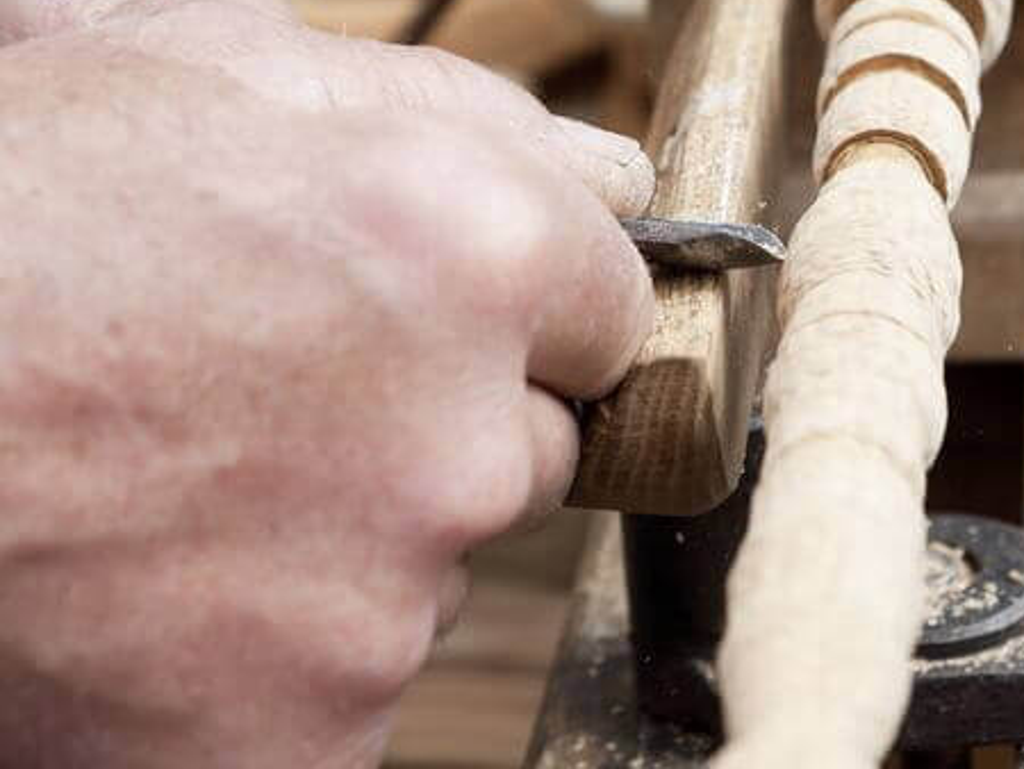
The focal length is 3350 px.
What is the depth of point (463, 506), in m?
0.572
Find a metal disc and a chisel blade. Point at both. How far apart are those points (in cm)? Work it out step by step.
Metal disc: pixel (979, 585), depth ≈ 69.9 cm
Chisel blade: pixel (704, 244), depth ≈ 63.9 cm
Offset in the image plane ≈ 9.1 cm
Depth offset = 69.9 - 63.9 = 6.0 cm
Distance = √(offset in the image plane² + depth offset²) = √(9.1² + 6.0²) = 10.9 cm
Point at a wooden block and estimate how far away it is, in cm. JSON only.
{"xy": [706, 183], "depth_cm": 68.0}
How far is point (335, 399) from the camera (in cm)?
55.7
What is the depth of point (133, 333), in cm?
54.6
